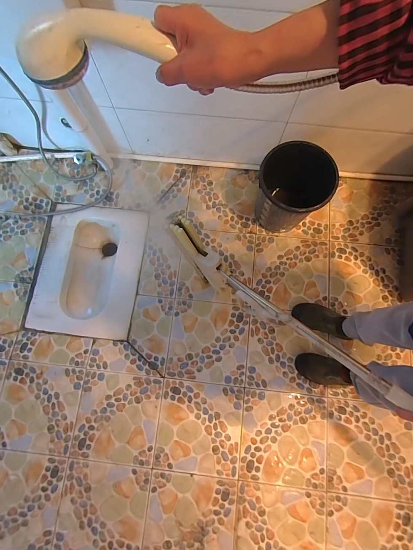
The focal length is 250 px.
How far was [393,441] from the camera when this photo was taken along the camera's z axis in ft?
2.827

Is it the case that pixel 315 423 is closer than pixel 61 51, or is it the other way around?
pixel 61 51

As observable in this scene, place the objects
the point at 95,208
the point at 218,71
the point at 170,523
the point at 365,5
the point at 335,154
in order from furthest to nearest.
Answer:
the point at 95,208
the point at 335,154
the point at 170,523
the point at 218,71
the point at 365,5

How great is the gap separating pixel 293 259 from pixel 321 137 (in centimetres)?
45.2

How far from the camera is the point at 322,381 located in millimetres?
865

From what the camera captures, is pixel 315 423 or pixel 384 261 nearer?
pixel 315 423

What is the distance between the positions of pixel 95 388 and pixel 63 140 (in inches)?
40.56

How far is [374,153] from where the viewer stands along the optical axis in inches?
36.69

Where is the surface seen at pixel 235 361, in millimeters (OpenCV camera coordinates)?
(110, 326, 928)

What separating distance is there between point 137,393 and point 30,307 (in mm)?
545

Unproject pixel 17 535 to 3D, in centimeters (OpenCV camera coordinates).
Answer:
(-60.9, 83.9, 79.8)

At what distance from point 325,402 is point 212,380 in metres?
0.412

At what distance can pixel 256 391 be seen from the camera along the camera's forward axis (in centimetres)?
90.7

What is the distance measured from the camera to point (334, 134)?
883mm

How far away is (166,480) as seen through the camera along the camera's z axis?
2.746 feet

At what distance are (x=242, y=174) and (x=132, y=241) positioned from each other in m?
0.562

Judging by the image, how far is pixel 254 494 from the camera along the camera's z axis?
2.747ft

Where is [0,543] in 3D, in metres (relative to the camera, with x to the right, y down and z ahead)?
(-0.660, 0.858, 0.793)

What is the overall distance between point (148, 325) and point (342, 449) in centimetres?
81.6

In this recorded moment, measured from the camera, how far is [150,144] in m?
1.026

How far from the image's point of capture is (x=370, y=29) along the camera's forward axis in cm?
20.4

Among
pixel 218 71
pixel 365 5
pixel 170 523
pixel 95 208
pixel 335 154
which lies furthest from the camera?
pixel 95 208

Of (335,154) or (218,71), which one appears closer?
(218,71)
